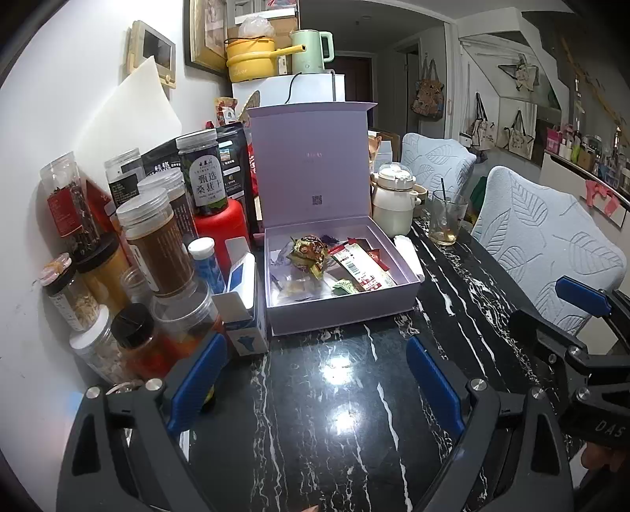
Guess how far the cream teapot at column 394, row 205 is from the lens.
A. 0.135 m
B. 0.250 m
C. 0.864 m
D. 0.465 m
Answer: D. 0.465 m
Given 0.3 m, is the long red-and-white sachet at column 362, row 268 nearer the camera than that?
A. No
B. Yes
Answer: A. No
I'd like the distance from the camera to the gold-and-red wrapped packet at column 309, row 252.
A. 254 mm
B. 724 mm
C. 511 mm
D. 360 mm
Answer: D. 360 mm
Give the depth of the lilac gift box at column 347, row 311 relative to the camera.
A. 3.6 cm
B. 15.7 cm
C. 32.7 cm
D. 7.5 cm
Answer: C. 32.7 cm
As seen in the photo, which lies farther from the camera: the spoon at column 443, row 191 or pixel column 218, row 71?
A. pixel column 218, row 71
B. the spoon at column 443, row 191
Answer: A. pixel column 218, row 71
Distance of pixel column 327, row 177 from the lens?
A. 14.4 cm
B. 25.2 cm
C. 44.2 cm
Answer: C. 44.2 cm
